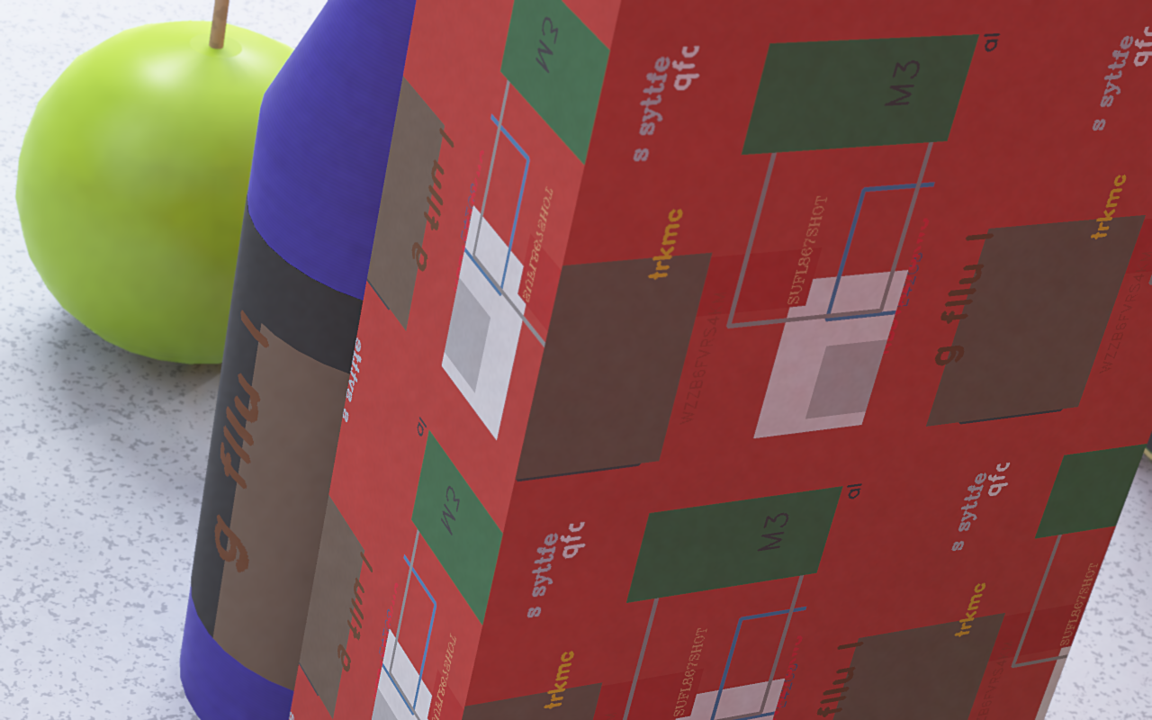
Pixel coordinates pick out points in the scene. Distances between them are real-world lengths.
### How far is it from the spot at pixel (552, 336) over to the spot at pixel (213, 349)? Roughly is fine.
about 17 centimeters

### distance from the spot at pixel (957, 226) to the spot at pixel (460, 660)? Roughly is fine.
about 8 centimeters

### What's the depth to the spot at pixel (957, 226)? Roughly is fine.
about 30 centimeters

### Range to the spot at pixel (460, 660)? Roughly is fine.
about 30 centimeters

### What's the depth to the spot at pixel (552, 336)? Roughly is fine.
about 28 centimeters

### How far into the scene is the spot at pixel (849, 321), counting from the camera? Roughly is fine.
about 30 centimeters

